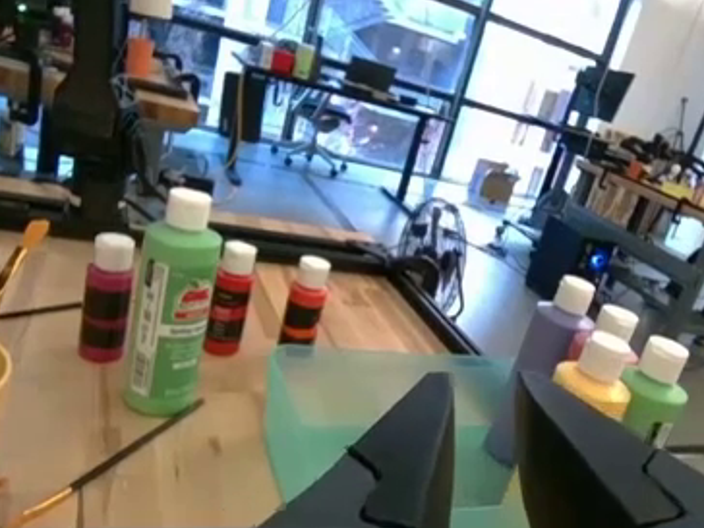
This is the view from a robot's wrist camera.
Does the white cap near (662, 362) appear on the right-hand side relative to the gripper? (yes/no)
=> yes
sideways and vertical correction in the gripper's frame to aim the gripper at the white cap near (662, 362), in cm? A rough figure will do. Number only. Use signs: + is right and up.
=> [13, -13]
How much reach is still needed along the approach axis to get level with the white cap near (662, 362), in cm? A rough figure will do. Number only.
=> 27
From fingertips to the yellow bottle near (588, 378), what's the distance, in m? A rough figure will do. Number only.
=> 0.29
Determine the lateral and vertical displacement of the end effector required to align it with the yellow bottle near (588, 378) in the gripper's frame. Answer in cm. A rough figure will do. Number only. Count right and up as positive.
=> [8, -13]
